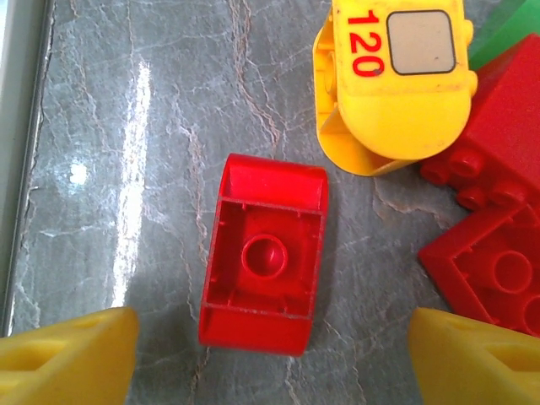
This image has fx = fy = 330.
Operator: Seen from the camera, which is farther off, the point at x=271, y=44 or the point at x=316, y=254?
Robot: point at x=271, y=44
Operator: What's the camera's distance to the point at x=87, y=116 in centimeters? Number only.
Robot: 11.6
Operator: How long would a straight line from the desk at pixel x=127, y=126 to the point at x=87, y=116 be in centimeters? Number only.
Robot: 1.5
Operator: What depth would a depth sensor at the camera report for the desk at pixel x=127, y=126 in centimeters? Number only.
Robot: 11.7
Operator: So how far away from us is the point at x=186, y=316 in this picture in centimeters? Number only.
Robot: 11.3
